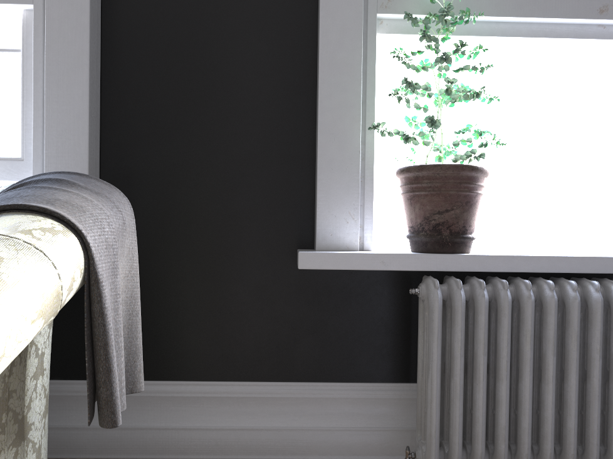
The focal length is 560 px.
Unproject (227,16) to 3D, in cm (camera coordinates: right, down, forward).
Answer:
(-34, -92, 242)

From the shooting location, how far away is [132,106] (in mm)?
2408

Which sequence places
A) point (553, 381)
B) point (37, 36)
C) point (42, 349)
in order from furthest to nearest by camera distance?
point (37, 36) → point (553, 381) → point (42, 349)

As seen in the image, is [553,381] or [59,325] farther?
[59,325]

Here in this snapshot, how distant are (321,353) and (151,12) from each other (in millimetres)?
1651

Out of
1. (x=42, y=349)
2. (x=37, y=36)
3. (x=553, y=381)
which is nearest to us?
(x=42, y=349)

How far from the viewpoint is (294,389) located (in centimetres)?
241

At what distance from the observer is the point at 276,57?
243cm

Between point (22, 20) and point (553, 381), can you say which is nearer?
point (553, 381)

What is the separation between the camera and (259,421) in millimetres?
2401

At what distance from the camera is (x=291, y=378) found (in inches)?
95.6

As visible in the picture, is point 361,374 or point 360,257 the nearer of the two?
point 360,257

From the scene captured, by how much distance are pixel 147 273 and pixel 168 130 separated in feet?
2.06

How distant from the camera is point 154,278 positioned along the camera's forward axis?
2.41 metres

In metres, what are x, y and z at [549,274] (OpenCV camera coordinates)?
(1.08, 0.20, 2.46)

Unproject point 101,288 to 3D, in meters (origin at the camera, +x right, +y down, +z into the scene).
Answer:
(-0.40, 0.12, 1.09)

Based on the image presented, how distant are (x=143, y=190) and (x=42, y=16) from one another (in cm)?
81

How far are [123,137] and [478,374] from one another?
175 cm

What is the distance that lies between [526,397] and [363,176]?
1.07 m

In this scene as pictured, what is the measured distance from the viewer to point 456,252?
2.17 meters

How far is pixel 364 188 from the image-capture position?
2335mm

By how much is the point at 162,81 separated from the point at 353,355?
4.77ft

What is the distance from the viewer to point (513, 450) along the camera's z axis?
2144 mm
